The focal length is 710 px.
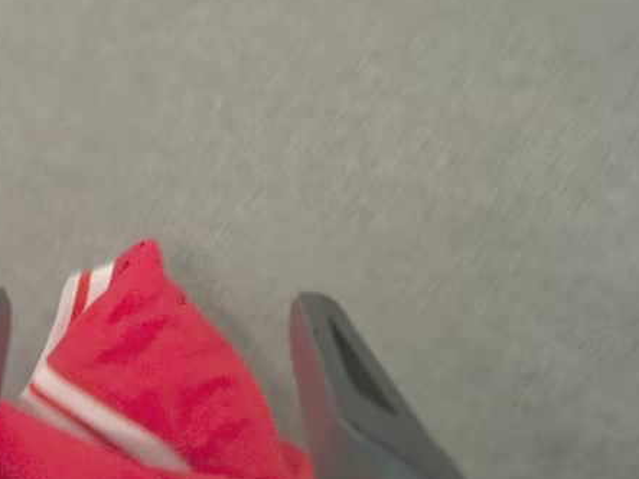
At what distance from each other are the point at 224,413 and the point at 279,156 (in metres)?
0.109

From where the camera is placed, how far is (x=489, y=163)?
26.1 centimetres

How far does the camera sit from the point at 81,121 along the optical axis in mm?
305

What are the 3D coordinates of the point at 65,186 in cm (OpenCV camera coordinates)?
(-10.5, -2.1, 28.6)

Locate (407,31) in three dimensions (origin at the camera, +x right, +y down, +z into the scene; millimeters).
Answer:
(35, -85, 302)

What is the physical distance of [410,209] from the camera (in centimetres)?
25.6

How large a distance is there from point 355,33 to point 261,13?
0.151 ft

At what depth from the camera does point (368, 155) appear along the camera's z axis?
10.63 inches

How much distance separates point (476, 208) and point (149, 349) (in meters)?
0.117

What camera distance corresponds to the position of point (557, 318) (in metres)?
0.231

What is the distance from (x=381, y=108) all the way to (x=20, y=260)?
15.3 centimetres

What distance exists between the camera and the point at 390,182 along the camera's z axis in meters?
0.262

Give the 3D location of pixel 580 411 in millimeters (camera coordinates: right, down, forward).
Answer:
(68, 46, 217)

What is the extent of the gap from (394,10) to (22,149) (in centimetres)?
17.2

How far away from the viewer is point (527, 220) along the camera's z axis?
0.248 m

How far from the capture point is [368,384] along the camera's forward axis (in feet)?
0.310

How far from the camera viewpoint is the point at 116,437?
0.199 meters

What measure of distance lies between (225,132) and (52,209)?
79 mm
